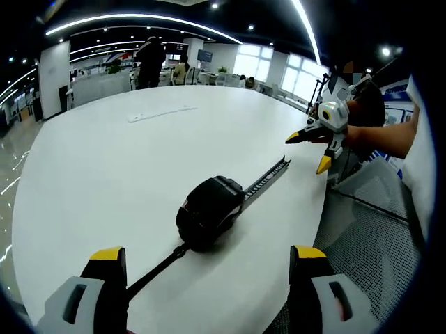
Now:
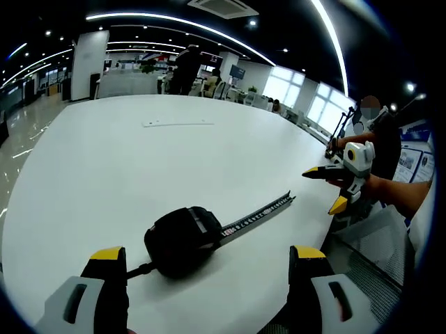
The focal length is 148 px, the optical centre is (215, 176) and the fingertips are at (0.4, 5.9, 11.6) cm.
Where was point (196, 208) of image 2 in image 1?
[219, 177]
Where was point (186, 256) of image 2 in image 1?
[218, 225]
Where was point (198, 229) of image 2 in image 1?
[230, 193]
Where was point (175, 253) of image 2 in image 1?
[210, 223]
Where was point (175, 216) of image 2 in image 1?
[205, 186]
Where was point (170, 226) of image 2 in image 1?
[203, 196]
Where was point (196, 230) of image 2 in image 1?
[228, 194]
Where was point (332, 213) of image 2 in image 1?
[320, 172]
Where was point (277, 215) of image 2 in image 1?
[278, 179]
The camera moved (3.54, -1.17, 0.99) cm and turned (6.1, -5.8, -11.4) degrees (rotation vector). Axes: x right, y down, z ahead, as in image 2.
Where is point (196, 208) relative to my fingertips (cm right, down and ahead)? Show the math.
Same point in image 1: (219, 177)
Lens distortion: small
With the camera's turn undone = (219, 177) rotated by (-6.1, 5.8, 11.4) degrees = (232, 195)
Disparity in x = 232 - 196 = 36 px
Pixels from centre = 232 - 215 = 17 px
Depth = (focal length * move right - pixels from centre * move ahead) / disparity = (148 * 3.54 - 17 * 0.99) / 36 = (523.92 - 16.83) / 36 = 507.09 / 36 = 14.1 cm
Right of the camera ≈ -1.8 cm
Down from the camera ≈ 3.2 cm
Offset = (right, down, depth) - fingertips = (-1.8, 3.2, 14.1) - (0.4, 5.9, 11.6) = (-2.2, -2.7, 2.5) cm
Between the fingers? no
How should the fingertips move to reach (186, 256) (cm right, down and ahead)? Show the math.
Same point in image 1: (218, 225)
Lens distortion: too large to triangulate
Depth ≈ 13.0 cm
Right of the camera ≈ -2.9 cm
Down from the camera ≈ 8.0 cm
Offset = (right, down, depth) - fingertips = (-2.9, 8.0, 13.0) - (0.4, 5.9, 11.6) = (-3.3, 2.1, 1.4) cm
Between the fingers? no
